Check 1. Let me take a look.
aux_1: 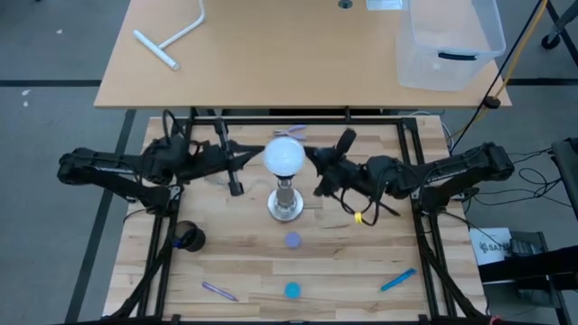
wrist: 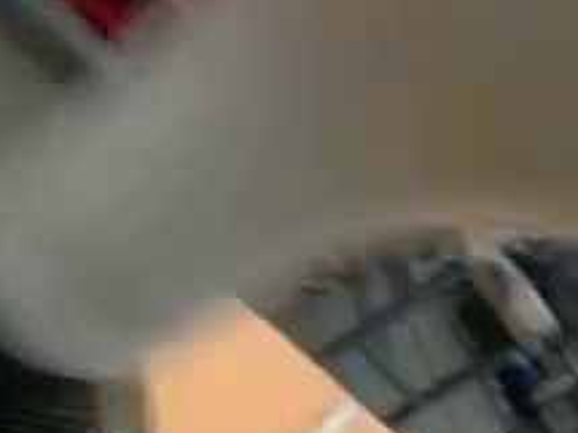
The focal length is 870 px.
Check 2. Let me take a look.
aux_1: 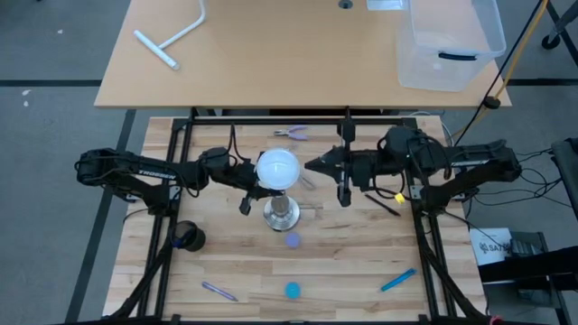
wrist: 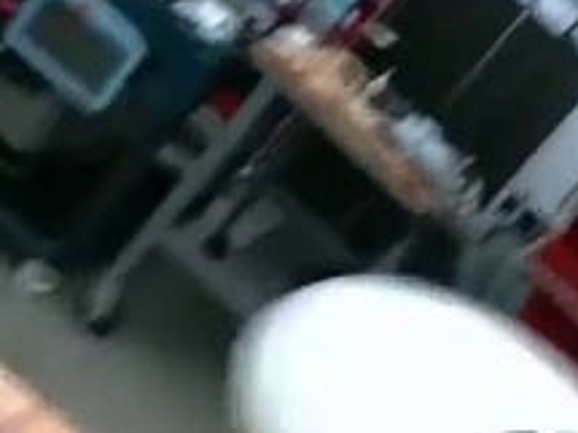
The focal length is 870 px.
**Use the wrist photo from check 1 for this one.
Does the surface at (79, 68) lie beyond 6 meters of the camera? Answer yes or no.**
no

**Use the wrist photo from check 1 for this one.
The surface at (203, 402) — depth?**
0.94 meters

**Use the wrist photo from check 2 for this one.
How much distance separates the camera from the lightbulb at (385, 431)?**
0.15 meters

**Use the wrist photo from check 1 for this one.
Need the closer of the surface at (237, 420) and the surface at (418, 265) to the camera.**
the surface at (237, 420)

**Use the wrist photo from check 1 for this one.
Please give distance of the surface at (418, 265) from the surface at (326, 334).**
0.48 meters

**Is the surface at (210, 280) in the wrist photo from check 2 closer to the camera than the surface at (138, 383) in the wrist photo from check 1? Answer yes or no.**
no

